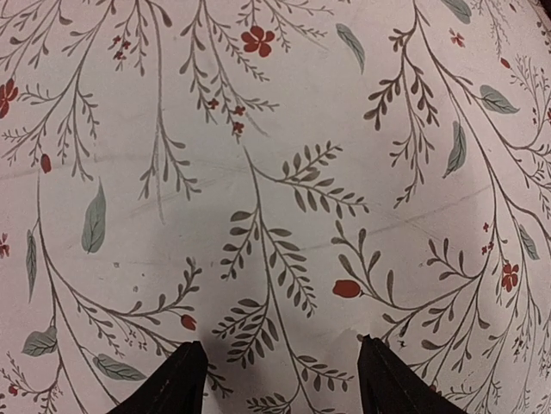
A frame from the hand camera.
**Straight-line distance, the spot at pixel (134, 166) to the spot at pixel (239, 97)? (in centimetres) No need to be exact. Tell me briefly.**
Estimated: 5 cm.

**Straight-line distance, the spot at pixel (79, 17) to the spot at pixel (444, 156)? (in centimetres) No need to be exact. Tell me briefly.**
Estimated: 18 cm.

**Straight-line distance, the spot at pixel (31, 228) to the spot at pixel (428, 280)? (in centimetres) No need to be exact. Tell me briefly.**
Estimated: 17 cm.

**What is the distance between the camera and the spot at pixel (46, 84)? (in centimetres) No need to be exact. Tell me briefly.**
Close to 9 cm.

**How far away from the viewer does the spot at pixel (134, 166) sit? (in centimetres) No need to be exact. Tell me briefly.**
The spot at pixel (134, 166) sits about 10 cm away.

**Estimate depth: the spot at pixel (444, 156). (in centimetres) No need to be exact. Tell me briefly.**
The spot at pixel (444, 156) sits about 11 cm away.

**Checking: how far is the spot at pixel (239, 97) from my camera right now? (in centimetres) No need to be exact. Tell me briefly.**
Depth: 10 cm.

